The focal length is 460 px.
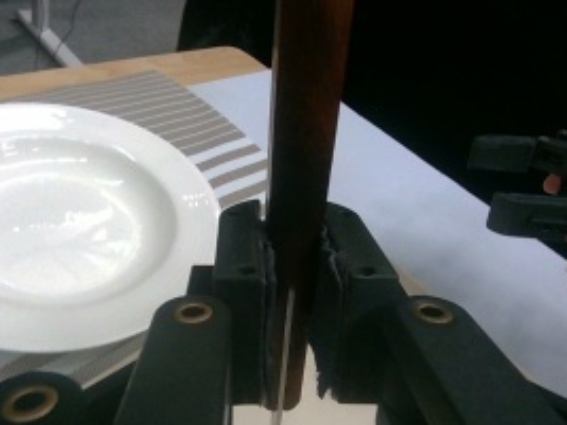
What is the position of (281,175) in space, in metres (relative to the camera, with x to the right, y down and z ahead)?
(-0.001, -0.007, 0.084)

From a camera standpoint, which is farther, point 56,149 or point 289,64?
point 56,149

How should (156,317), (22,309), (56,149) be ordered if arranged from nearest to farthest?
(156,317)
(22,309)
(56,149)

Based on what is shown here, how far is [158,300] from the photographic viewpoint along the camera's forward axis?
0.847 feet

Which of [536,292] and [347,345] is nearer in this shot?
[347,345]

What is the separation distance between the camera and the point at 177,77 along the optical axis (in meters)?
0.55

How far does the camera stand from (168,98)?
0.48 meters

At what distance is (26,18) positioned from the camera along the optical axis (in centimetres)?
165.7

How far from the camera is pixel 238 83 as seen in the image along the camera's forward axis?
555 mm

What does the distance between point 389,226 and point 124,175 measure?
0.25m

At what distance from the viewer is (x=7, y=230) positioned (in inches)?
11.08

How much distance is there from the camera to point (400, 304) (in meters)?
0.07

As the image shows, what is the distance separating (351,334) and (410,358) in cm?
1.4

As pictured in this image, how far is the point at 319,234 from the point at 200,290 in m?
0.03

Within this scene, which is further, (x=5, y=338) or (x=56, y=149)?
(x=56, y=149)

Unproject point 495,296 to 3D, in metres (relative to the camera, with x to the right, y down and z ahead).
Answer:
(0.186, 0.074, 0.422)

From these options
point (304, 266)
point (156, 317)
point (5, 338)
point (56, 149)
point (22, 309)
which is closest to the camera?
point (156, 317)

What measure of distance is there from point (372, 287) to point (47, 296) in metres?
0.24

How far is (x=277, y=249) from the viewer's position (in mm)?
90

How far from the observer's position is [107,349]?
0.26 metres

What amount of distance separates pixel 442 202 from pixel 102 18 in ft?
6.30

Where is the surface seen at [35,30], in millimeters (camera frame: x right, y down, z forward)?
(-904, -662, 1615)

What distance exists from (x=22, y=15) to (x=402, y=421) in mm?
2037
